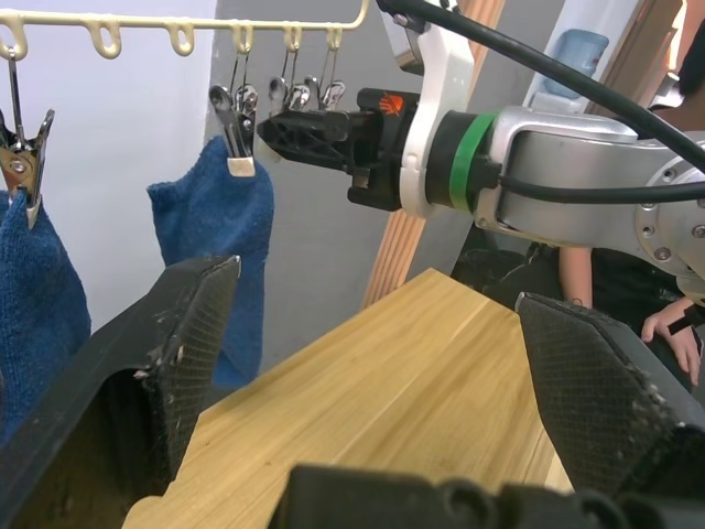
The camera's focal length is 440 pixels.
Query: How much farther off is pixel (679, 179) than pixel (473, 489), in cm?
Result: 12.2
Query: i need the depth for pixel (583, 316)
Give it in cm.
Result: 8.3
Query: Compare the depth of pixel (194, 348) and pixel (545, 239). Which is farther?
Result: pixel (545, 239)
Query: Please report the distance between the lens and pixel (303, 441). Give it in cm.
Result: 36.3
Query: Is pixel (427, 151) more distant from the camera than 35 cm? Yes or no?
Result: No
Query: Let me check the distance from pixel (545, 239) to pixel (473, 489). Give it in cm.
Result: 18.4
